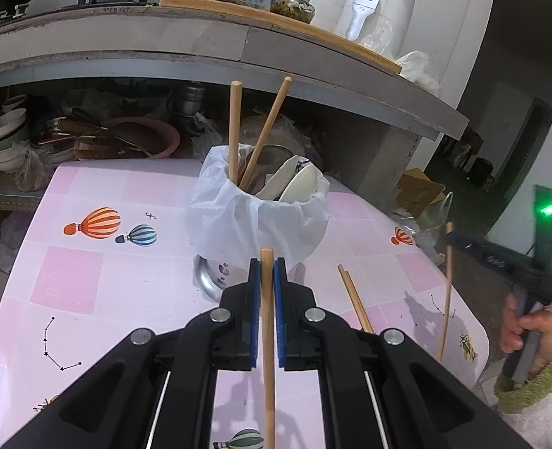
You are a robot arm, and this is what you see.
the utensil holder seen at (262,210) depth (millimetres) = 203
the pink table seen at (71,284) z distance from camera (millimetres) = 236
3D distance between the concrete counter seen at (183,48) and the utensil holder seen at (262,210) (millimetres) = 259
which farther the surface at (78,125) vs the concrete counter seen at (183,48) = surface at (78,125)
